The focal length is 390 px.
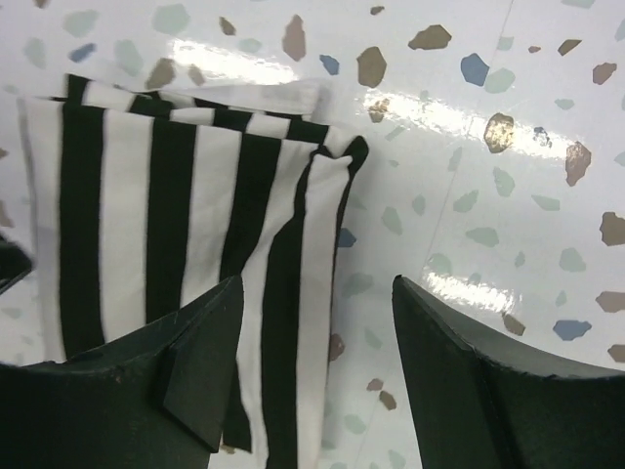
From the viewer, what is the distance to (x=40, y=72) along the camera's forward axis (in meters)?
0.211

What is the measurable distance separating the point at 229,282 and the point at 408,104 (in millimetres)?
126

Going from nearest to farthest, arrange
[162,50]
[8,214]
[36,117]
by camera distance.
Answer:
1. [36,117]
2. [162,50]
3. [8,214]

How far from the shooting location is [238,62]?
19.7cm

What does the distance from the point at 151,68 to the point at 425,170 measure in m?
0.154

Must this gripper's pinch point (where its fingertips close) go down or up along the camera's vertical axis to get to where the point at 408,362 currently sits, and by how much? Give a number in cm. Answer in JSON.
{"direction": "down", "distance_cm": 2.2}

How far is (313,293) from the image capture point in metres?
0.198

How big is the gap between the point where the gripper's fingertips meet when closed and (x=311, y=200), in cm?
4.9

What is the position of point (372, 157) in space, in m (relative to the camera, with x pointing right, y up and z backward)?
(0.027, 0.043, -0.199)

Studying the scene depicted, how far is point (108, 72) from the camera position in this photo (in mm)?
206

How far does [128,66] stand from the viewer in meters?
0.204

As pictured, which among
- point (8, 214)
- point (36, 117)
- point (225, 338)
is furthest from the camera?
point (8, 214)

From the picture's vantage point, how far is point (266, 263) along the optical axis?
194 mm

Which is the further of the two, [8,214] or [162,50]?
[8,214]

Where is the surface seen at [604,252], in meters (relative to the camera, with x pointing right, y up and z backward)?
(0.147, -0.006, -0.195)

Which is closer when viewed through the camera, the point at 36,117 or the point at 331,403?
the point at 36,117

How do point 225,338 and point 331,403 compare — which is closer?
point 225,338

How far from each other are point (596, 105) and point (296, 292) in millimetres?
171

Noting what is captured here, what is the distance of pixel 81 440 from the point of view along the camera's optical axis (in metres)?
0.055

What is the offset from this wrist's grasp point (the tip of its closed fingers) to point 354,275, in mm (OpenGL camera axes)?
(20, -1, -65)

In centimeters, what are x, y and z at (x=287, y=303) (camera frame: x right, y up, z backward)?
(-1.7, -3.2, -19.6)

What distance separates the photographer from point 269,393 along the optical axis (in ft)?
0.687

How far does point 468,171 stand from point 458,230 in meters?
0.031

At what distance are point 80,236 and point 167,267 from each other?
41mm

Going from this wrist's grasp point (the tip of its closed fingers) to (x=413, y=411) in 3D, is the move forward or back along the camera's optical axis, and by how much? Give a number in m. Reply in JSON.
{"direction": "back", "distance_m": 0.032}

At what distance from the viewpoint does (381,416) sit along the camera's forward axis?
0.232 metres

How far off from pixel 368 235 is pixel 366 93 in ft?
0.241
